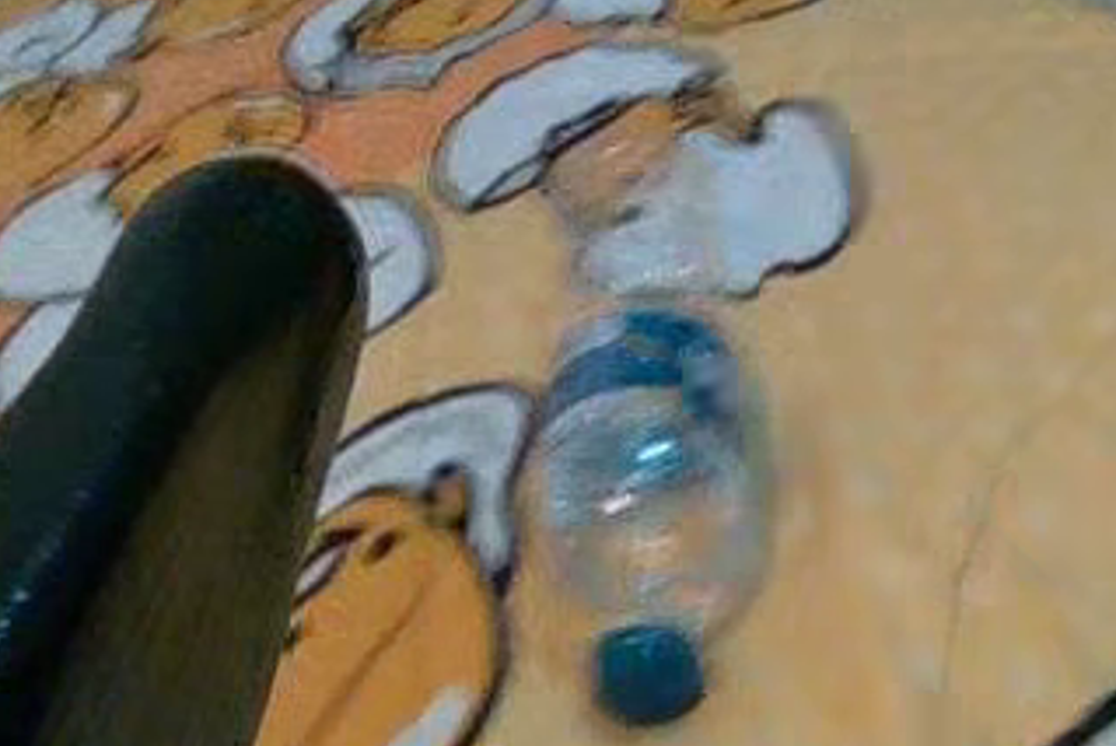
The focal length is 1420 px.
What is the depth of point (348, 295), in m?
0.100
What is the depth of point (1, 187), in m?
0.758
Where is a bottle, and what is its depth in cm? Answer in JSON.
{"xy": [655, 495], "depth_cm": 39.5}
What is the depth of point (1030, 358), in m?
0.432
